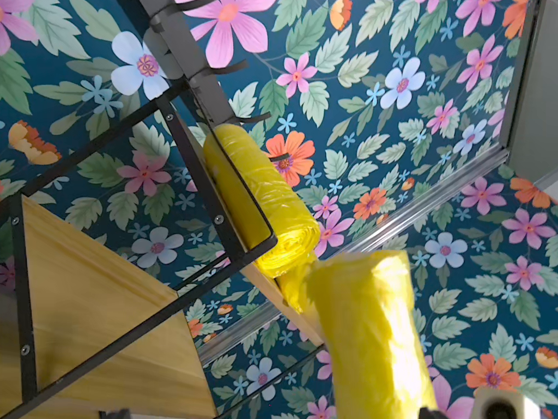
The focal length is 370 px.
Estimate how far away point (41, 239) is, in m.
0.35
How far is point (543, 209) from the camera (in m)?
0.82
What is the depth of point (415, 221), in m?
0.92
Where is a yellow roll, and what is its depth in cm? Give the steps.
Location: (362, 293)
Endpoints: (336, 408), (432, 390)
Apparent size = √((432 − 336)² + (408 − 390)²) = 98 px
Actual size ≈ 4.6 cm
Depth = focal length × actual size / apparent size = 370 × 4.6 / 98 = 17.4 cm
